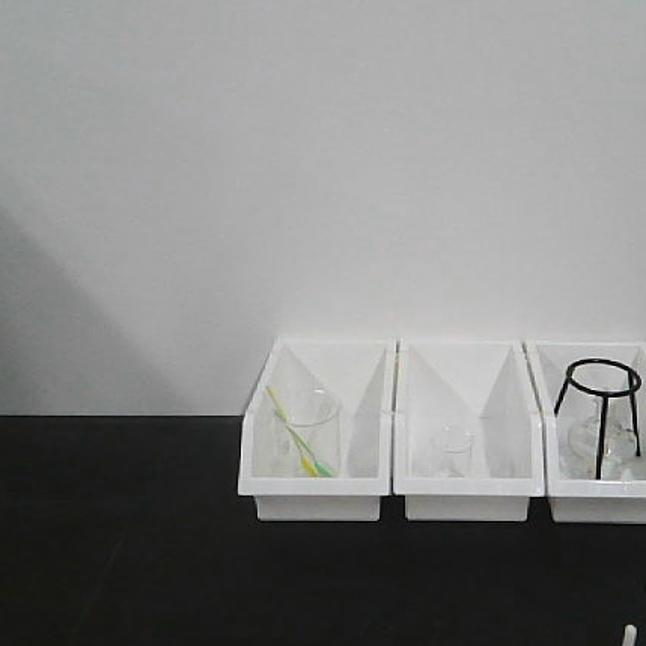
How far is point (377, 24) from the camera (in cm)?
79.0
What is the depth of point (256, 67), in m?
0.81
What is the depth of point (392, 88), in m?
0.81
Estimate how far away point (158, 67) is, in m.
0.81
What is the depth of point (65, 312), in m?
0.94
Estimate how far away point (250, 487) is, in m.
0.76
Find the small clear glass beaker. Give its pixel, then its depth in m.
(454, 428), 0.961 m
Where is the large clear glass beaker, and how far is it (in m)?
(303, 422), 0.953 m
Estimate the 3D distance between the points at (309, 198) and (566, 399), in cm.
40.7
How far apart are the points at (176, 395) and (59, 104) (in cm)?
37.7
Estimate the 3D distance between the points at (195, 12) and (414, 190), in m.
0.30
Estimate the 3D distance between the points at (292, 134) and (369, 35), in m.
0.14
